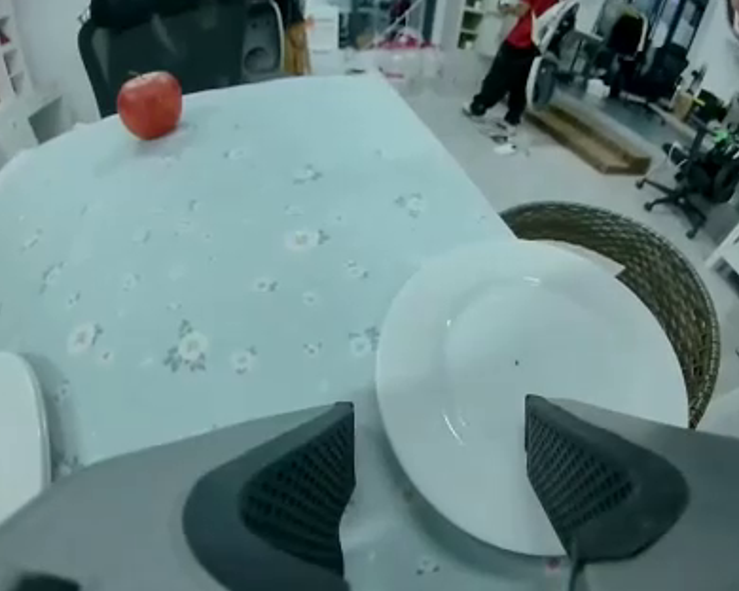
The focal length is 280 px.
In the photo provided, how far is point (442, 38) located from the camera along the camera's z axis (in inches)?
95.22

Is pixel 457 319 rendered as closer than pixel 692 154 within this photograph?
Yes

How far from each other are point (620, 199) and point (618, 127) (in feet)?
4.16

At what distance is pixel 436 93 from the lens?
2559 millimetres

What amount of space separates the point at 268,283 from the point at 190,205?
0.11 metres

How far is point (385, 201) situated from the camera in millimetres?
199

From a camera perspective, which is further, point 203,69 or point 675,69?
point 675,69

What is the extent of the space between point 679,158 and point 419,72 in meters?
2.58

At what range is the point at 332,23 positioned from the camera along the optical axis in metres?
2.04

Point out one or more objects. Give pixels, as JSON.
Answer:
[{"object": "red apple", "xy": [150, 105]}]

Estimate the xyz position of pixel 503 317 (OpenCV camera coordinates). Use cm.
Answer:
(6.9, 1.3, 13.9)

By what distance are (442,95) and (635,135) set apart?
2.12 m

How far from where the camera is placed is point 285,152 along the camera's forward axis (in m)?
0.25

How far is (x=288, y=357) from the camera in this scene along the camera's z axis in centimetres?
13.7

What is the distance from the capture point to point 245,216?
0.20 meters

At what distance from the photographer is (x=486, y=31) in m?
2.02

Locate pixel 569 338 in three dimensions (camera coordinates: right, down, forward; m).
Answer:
(0.105, 0.026, 0.129)

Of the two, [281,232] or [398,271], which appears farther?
[281,232]
